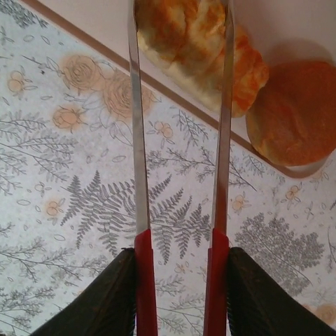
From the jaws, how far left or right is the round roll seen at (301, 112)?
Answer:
Close to 9.7 centimeters right.
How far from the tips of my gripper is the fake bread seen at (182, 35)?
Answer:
Roughly 15.0 centimeters.
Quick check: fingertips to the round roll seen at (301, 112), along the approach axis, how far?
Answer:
Roughly 14.3 centimeters ahead of the tips.
